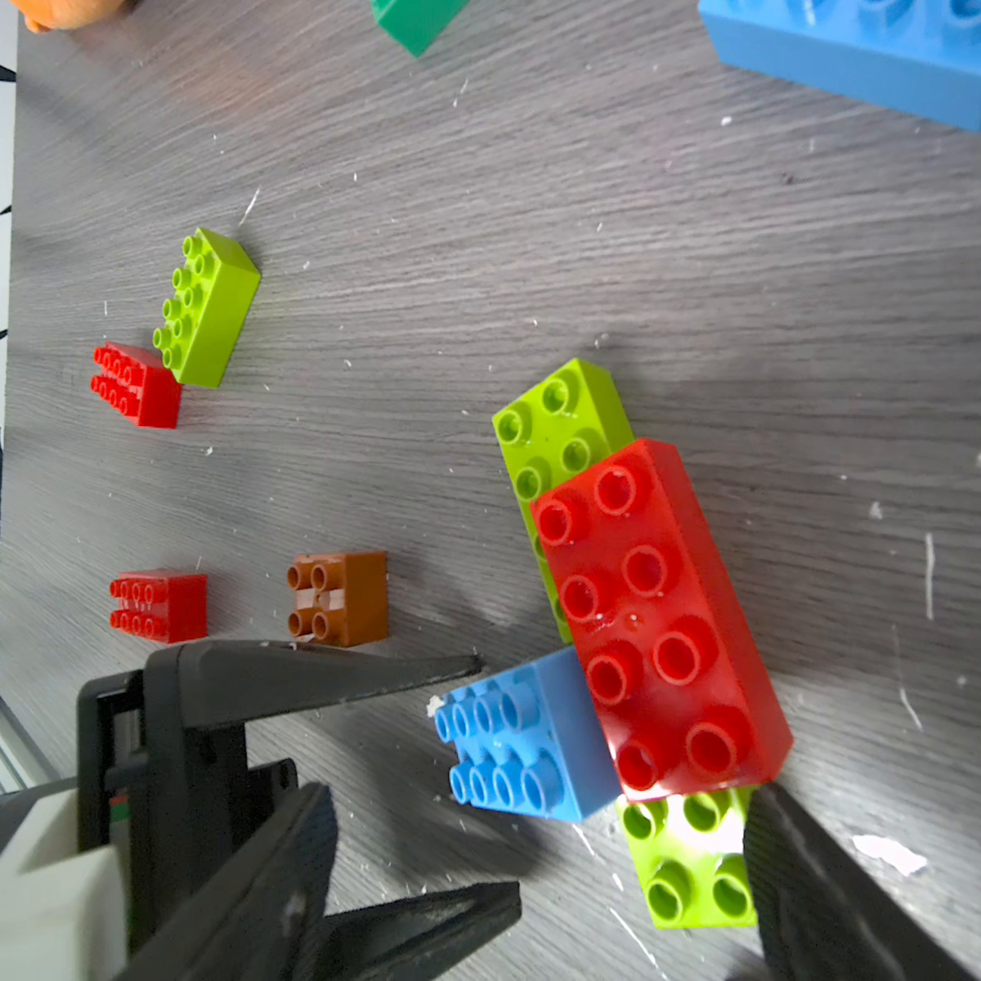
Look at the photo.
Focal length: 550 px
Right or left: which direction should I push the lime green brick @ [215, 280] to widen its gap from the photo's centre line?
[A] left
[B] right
[A]
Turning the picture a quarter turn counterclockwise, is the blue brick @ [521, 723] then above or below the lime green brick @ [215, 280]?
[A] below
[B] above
[B]
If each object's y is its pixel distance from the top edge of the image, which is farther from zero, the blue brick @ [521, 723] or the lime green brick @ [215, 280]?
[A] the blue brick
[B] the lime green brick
[A]
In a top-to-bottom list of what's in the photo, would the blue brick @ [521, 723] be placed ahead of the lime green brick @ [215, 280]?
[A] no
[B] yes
[A]
